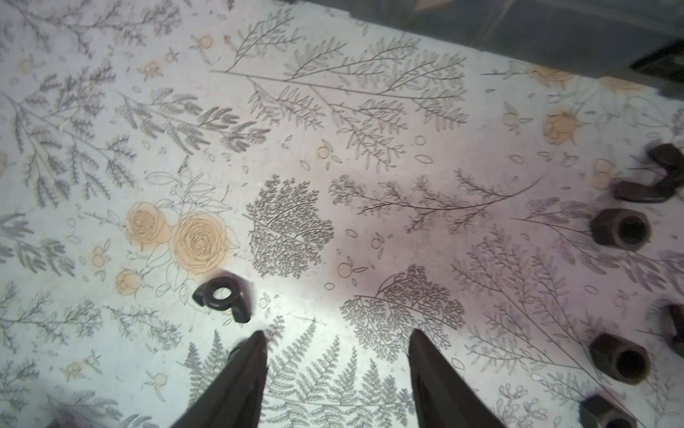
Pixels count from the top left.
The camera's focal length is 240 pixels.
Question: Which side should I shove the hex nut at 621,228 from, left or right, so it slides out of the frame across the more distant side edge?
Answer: right

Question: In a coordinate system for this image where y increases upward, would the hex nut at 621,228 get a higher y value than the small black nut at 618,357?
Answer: yes

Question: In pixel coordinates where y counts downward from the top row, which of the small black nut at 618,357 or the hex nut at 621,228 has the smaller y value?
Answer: the hex nut

